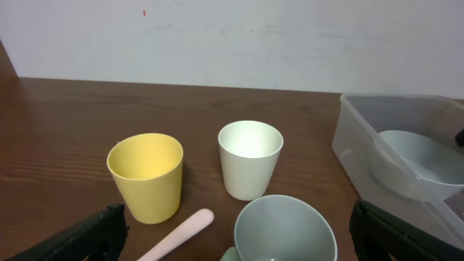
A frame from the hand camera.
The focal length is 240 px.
Distance from the end of the fingers to the grey-blue cup, please. I need it in inches. No need to be exact. Answer in JSON.
Answer: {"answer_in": 6}
With 6 inches more along my pointing direction, would I still be short of the container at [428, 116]? Answer in JSON.
Answer: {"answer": true}
Tell me the sideways offset of the container relative to the end effector. I need it in inches. No need to be exact. Answer in JSON. Positive means left.
Answer: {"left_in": -12}
